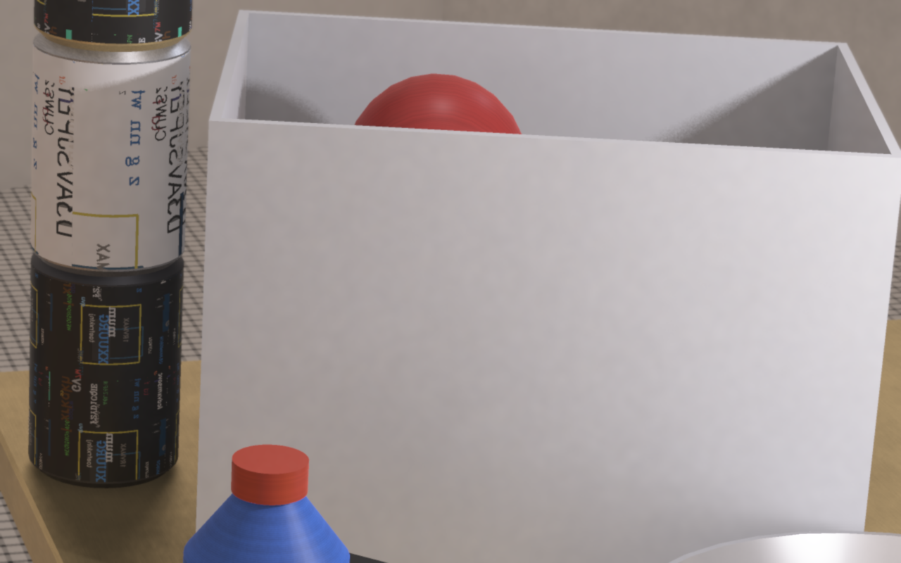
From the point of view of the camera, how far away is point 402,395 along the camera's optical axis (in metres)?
1.337

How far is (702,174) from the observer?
51.36 inches

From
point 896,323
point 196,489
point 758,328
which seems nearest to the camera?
point 758,328

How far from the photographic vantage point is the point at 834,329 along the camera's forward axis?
1327 millimetres

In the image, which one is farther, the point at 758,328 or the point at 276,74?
the point at 276,74

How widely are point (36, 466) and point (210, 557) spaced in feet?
1.096

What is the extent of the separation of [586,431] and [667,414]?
0.037 metres

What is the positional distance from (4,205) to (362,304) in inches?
130.30

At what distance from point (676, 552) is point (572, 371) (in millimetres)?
100

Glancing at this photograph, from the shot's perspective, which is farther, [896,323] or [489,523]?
[896,323]

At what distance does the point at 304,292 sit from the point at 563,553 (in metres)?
0.169

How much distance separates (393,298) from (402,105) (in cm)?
9.7

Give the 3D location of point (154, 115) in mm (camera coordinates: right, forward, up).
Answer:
(-138, 1409, 78)

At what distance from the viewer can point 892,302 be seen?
14.334ft

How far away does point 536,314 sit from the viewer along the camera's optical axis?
1.325m

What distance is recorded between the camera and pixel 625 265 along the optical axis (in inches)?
51.88

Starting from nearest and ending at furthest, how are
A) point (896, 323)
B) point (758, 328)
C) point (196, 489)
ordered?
point (758, 328) → point (196, 489) → point (896, 323)

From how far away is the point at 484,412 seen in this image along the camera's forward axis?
1.340m

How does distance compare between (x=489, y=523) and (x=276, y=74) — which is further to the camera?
(x=276, y=74)

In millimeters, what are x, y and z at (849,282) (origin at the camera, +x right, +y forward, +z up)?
(175, 1320, 0)

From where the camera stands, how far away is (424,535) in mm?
1359

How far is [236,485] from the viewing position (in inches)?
45.94

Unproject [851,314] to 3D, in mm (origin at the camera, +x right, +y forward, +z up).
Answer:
(176, 1325, -15)
